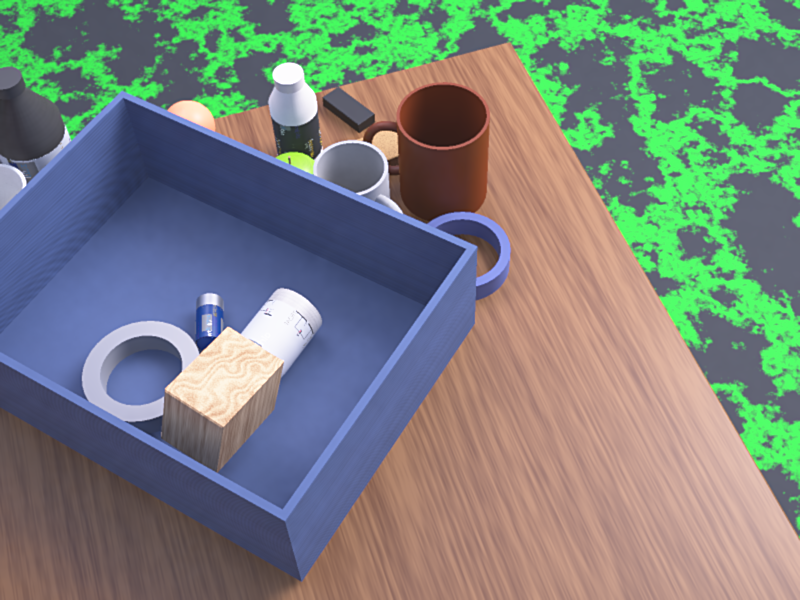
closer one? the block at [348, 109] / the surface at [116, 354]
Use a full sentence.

Of the two, the block at [348, 109] and the surface at [116, 354], the one nearest the camera is the surface at [116, 354].

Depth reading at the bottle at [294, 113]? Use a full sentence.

The distance from the camera to the bottle at [294, 113] is 114.6 cm.

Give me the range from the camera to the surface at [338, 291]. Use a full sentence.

From the viewpoint of this photo, the surface at [338, 291] is 112.1 cm away.

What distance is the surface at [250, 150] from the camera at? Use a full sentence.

In camera coordinates, the surface at [250, 150] has a depth of 107.5 cm.

